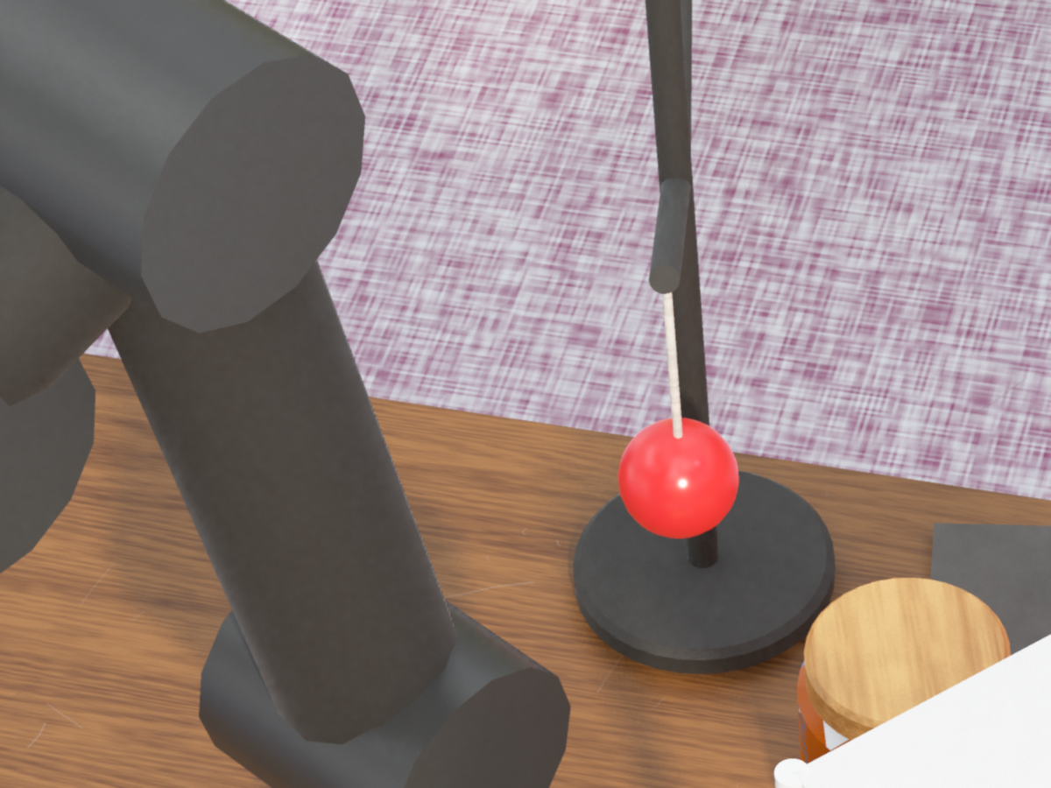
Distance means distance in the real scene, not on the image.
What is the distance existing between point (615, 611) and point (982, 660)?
0.756 feet

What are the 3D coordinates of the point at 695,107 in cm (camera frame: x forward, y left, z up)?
(301.4, -11.7, 19.7)

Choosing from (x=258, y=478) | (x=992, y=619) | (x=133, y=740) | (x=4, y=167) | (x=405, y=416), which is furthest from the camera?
(x=405, y=416)

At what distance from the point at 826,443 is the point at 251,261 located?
62.83 inches

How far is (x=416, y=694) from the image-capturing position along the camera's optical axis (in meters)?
1.396

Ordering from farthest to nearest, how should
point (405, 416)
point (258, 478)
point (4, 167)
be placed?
1. point (405, 416)
2. point (258, 478)
3. point (4, 167)

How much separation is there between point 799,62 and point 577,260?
243mm

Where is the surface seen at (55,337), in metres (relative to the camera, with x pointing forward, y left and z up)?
(1.225, 0.131, 0.016)

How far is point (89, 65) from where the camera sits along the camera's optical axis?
1.179 m

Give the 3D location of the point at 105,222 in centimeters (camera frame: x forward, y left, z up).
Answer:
(117.5, 11.2, 4.6)

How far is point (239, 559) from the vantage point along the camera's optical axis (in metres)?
1.332

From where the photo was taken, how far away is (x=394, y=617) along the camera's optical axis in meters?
1.366

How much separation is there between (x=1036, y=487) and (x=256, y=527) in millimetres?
1478

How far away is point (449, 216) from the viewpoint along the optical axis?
2955mm

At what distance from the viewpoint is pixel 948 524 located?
1.723 metres

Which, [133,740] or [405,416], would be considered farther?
[405,416]

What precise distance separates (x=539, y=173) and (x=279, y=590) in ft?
5.430

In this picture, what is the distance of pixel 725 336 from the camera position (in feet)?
9.359

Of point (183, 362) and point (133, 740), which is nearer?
point (183, 362)

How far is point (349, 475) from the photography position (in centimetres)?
131.3

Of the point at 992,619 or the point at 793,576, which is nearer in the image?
the point at 992,619

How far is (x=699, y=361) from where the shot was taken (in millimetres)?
1628

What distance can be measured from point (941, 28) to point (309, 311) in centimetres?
183.9
